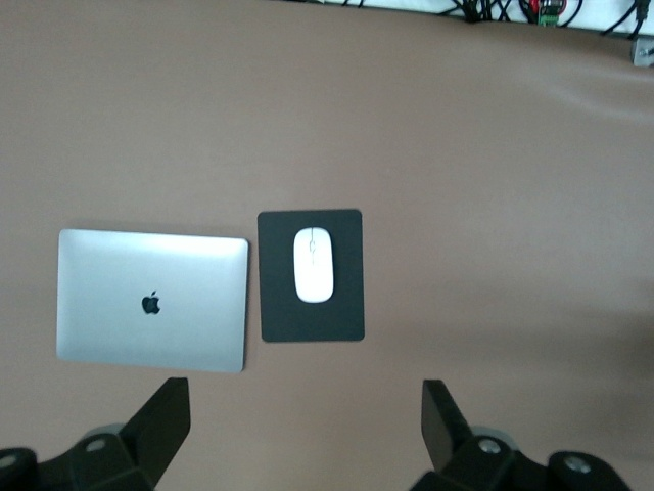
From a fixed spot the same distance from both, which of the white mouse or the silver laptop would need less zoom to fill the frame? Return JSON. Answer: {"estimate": "the silver laptop"}
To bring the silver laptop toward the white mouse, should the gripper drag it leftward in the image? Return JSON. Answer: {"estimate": "no"}
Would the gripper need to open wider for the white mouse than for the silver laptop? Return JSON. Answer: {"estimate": "no"}
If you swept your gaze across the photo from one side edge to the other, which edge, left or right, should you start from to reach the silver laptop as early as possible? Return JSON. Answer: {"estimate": "left"}
